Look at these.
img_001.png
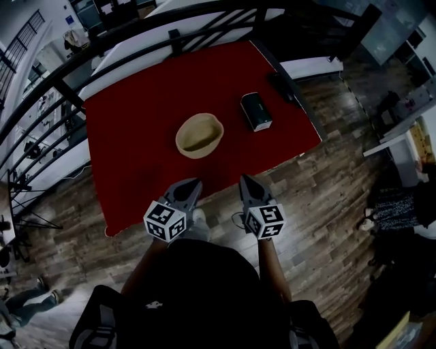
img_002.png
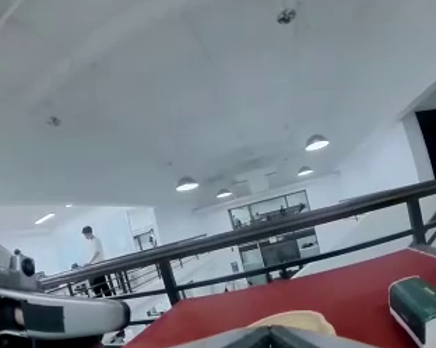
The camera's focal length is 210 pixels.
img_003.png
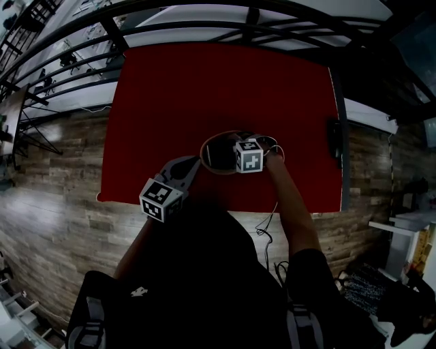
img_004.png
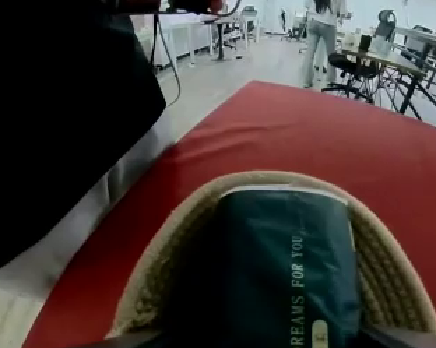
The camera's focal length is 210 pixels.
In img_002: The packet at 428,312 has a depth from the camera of 17 cm.
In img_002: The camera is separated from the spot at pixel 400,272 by 48 cm.
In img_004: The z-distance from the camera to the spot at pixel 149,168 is 32 cm.
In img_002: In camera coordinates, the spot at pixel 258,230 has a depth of 100 cm.
